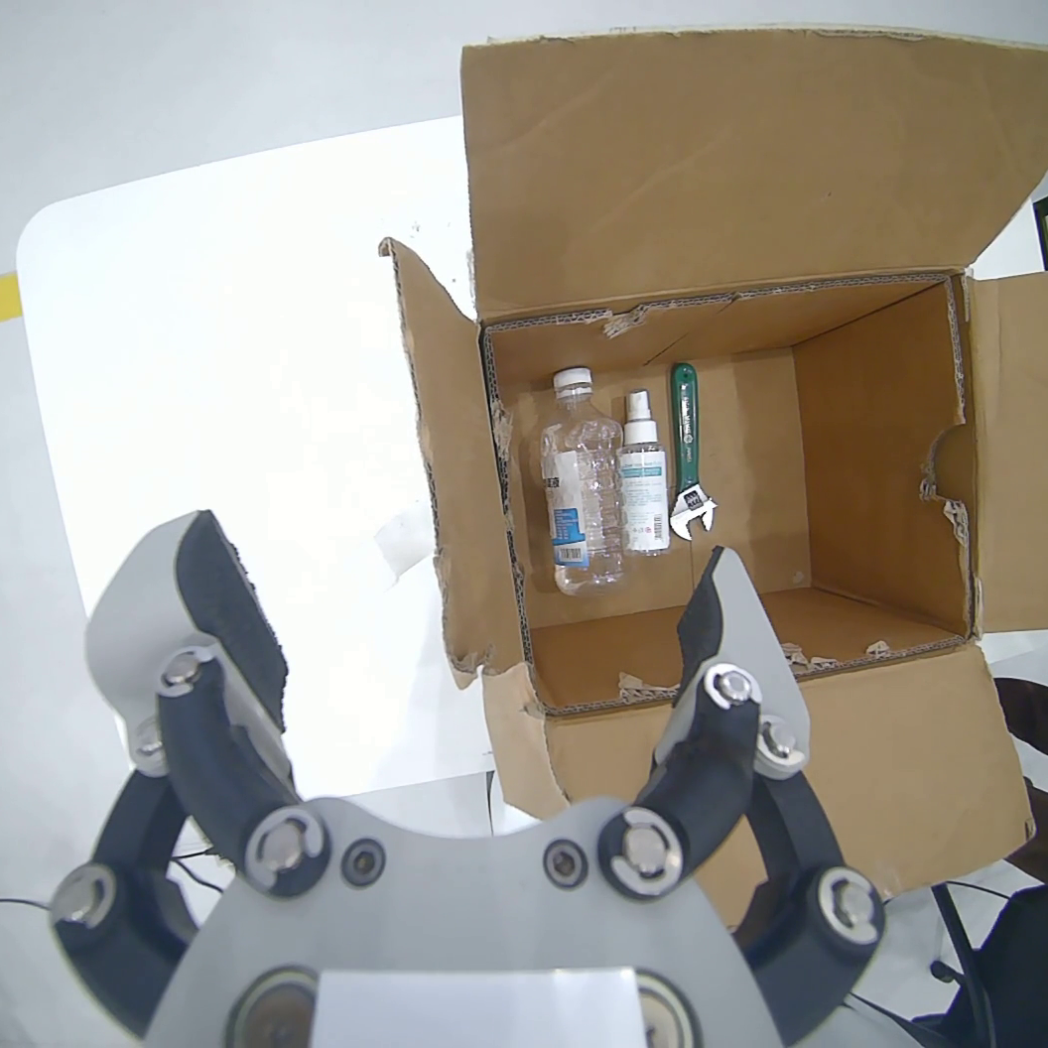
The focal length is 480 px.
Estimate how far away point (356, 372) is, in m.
0.420
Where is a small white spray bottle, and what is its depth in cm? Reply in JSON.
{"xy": [642, 484], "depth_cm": 40.6}
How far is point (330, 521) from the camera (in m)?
0.430
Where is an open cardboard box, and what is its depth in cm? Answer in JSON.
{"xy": [882, 169], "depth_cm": 19.8}
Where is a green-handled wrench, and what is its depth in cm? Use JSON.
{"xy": [689, 447], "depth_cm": 42.6}
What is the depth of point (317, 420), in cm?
42.2
